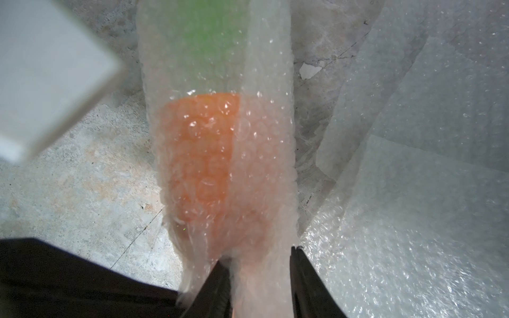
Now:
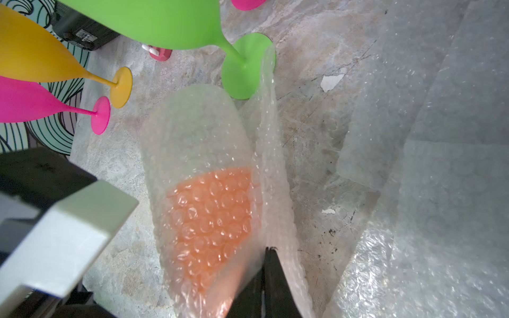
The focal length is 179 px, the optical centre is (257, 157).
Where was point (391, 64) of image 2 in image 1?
[360, 69]
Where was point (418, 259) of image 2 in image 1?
[357, 229]
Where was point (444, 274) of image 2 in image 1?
[371, 239]
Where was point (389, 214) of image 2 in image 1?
[343, 193]
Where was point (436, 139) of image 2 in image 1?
[381, 138]
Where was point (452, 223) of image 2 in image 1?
[382, 203]
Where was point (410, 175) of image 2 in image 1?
[361, 165]
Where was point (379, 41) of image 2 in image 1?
[354, 45]
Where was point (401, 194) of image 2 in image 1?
[353, 179]
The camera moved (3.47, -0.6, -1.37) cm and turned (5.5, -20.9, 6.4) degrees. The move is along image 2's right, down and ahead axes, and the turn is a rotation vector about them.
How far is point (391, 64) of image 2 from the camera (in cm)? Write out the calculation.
In image 1: (360, 69)
Lens distortion: small, but non-square pixels can throw off triangulation
Depth: about 14.3 cm
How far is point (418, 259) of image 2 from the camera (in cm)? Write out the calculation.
In image 1: (357, 229)
Lens distortion: small, but non-square pixels can throw off triangulation
Depth: about 12.6 cm
